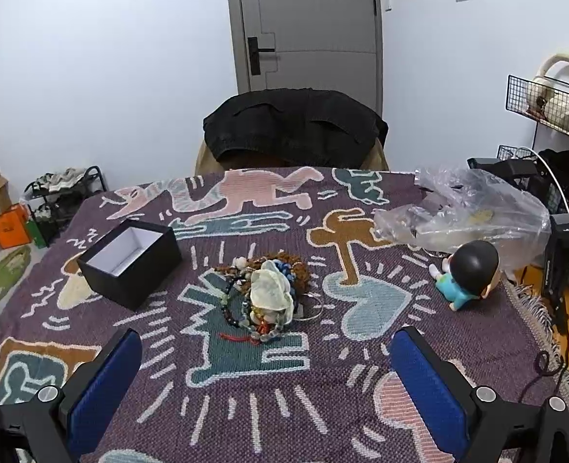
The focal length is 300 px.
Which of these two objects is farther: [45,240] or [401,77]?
[45,240]

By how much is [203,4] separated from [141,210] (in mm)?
1479

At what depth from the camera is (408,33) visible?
1200mm

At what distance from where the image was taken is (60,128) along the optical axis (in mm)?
1568

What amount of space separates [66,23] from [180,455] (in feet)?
7.37

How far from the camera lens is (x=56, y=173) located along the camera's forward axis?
172.3 cm

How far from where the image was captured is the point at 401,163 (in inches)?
63.21

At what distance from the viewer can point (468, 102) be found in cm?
90.5

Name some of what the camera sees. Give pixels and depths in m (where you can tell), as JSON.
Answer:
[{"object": "small black-haired figurine", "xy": [468, 270], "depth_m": 0.290}, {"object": "open black box", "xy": [129, 262]}, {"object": "crumpled clear plastic bag", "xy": [465, 211]}, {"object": "black jacket", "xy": [295, 128], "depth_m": 0.777}, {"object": "patterned purple cloth", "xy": [261, 396], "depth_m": 0.253}]

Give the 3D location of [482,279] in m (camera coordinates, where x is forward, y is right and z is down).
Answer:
(0.278, 0.221, 0.051)

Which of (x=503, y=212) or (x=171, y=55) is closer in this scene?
(x=503, y=212)

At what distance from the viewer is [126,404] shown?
0.776 ft

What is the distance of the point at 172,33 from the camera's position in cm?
139.4

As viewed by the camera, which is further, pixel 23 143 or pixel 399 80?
pixel 23 143

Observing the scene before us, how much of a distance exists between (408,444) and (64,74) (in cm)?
229.3

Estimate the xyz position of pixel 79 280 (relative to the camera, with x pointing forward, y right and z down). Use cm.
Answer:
(39.8, -33.1, 7.7)

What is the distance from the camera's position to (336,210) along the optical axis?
0.54 meters

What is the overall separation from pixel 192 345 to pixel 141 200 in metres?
0.42
